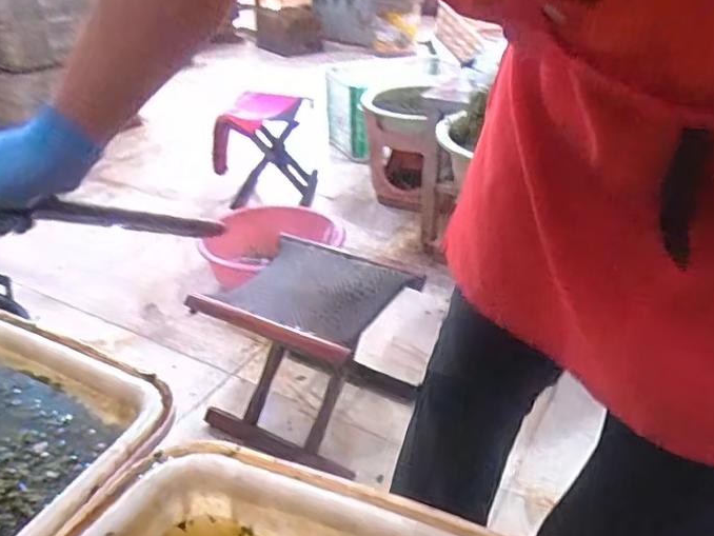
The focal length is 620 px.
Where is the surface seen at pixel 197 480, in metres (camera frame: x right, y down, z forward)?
(-0.136, 0.181, 0.529)

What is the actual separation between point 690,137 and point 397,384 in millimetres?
926

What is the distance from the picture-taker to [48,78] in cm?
243.9

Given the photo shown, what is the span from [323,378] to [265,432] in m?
0.20

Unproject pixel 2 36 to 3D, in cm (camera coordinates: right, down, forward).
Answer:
(-129.7, -84.8, 227.5)

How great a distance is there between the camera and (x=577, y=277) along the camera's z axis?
0.51 meters

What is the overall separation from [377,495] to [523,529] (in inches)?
24.35

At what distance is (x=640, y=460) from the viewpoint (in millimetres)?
611

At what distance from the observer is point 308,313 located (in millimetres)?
1044

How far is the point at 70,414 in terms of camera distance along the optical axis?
634mm

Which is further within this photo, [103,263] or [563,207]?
[103,263]

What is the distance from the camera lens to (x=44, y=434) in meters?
0.60

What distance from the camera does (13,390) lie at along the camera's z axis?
65.8 cm

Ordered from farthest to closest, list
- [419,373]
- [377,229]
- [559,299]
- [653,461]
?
[377,229] > [419,373] > [653,461] > [559,299]

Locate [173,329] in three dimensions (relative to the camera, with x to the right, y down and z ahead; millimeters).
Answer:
(-436, 145, 1475)

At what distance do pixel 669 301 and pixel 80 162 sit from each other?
1.540 feet

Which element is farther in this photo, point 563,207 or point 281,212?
point 281,212

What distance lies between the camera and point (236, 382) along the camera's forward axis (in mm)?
1279

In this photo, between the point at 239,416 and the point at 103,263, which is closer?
the point at 239,416

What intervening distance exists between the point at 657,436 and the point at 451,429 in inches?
10.78

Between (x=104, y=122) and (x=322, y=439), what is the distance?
31.03 inches

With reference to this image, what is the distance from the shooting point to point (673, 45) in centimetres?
25.3

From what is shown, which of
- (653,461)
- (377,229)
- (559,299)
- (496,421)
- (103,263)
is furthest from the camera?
(377,229)
